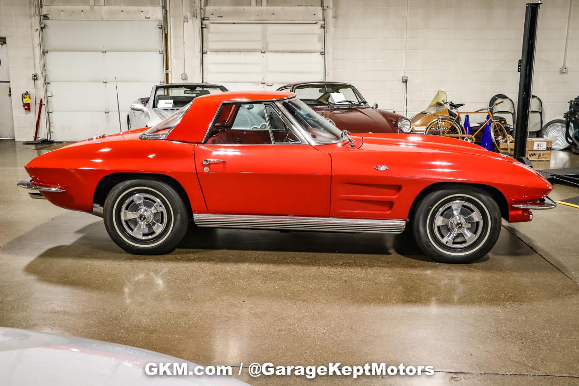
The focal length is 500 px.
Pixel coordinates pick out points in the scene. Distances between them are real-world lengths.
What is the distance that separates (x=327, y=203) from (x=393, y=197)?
1.75ft

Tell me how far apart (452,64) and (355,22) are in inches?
107

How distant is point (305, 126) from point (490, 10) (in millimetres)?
10555

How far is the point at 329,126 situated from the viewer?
4.45m

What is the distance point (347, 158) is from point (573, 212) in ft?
11.4

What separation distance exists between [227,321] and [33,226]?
309 centimetres

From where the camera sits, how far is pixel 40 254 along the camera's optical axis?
4340mm

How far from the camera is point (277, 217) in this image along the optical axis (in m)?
4.12

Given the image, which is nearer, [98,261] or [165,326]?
[165,326]

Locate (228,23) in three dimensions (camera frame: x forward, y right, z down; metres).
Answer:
(13.03, -1.59, -4.42)

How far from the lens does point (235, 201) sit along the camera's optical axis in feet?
13.6

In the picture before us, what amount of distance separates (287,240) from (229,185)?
95cm

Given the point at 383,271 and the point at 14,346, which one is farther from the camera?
the point at 383,271

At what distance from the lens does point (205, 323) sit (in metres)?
3.07

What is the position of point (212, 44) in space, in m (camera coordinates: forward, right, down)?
(13.09, -2.01, -3.89)

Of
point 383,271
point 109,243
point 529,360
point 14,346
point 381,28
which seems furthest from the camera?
point 381,28

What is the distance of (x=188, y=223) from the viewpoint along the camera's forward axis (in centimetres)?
477

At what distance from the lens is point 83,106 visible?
44.3 feet

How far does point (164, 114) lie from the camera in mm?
8031

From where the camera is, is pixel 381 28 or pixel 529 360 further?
pixel 381 28

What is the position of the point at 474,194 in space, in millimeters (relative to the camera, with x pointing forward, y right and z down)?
(3965, 1466, 14)

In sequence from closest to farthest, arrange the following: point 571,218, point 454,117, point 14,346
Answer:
point 14,346, point 571,218, point 454,117

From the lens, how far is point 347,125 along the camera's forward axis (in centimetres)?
736
